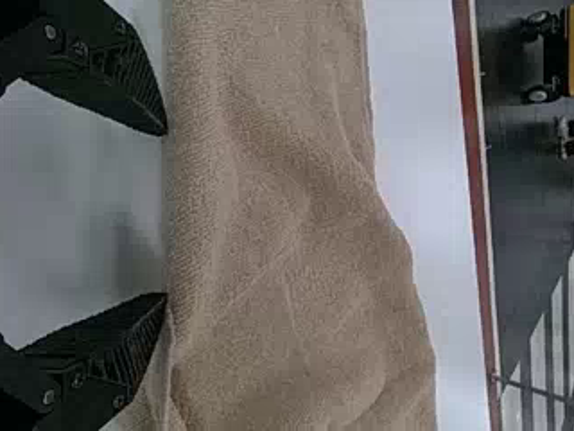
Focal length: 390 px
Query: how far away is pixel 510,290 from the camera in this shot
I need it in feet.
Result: Estimated at 10.9ft.
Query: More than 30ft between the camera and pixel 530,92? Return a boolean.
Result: false
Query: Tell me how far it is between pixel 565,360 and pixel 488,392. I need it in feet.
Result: It's about 10.5ft.
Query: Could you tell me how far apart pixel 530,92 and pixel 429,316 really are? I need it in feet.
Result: I get 11.7ft.
